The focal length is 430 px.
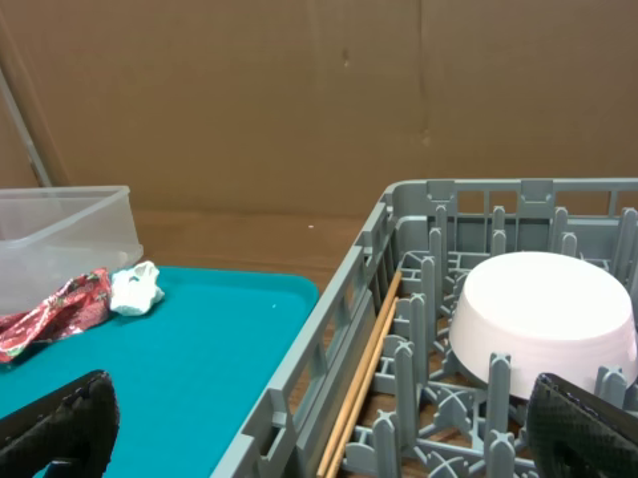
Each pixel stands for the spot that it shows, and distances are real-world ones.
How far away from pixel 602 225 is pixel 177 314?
0.45 metres

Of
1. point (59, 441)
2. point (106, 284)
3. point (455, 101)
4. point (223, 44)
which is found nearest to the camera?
point (59, 441)

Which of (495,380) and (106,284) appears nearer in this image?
(495,380)

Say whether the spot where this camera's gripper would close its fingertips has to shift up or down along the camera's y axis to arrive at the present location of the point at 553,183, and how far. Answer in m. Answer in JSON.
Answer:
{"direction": "up", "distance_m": 0.089}

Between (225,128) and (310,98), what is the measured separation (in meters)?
0.16

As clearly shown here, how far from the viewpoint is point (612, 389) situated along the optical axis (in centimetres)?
21.3

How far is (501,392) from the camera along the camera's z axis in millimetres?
230

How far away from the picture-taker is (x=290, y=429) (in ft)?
0.74

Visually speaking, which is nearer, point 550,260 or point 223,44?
point 550,260

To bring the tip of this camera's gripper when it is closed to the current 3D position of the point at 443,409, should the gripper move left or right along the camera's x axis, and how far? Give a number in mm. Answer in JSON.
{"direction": "right", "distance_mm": 81}

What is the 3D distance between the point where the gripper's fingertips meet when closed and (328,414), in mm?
189

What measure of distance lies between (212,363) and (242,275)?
13.5cm

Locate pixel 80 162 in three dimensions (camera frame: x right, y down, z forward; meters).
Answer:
(-0.500, -0.160, 0.900)

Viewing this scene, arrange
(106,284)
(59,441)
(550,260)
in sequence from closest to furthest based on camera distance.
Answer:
1. (59,441)
2. (550,260)
3. (106,284)

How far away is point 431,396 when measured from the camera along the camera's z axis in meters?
0.30

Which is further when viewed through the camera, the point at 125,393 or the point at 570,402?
the point at 125,393

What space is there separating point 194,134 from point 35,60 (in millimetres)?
391

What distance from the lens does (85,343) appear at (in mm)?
448

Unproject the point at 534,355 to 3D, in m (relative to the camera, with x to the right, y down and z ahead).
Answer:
(0.123, 0.066, 0.244)

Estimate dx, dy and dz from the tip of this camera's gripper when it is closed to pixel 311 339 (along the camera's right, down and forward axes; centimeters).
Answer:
(-0.4, 2.4, 15.5)

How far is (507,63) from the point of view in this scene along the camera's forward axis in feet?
1.64

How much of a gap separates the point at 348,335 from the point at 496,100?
14.65 inches

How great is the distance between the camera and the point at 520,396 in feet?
0.84

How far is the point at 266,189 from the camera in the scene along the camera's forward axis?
2.347 ft

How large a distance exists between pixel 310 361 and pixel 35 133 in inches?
37.52

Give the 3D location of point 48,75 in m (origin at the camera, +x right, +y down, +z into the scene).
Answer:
(-0.521, -0.317, 0.825)

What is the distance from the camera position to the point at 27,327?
0.44 m
